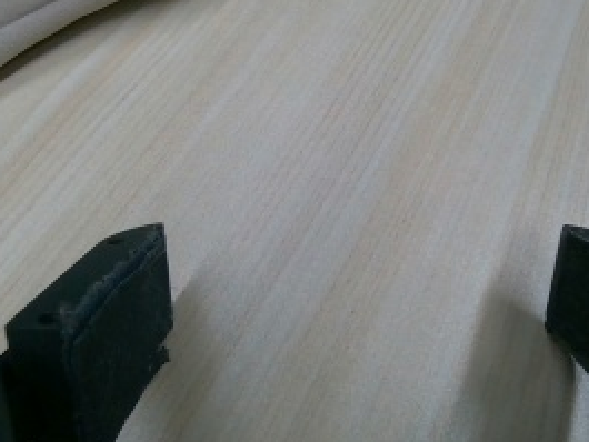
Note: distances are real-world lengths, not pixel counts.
d(point <203, 154>, point <534, 363>)	9 centimetres
point <121, 63> z distance from camera	14 centimetres
distance camera to point <210, 316>	11 centimetres
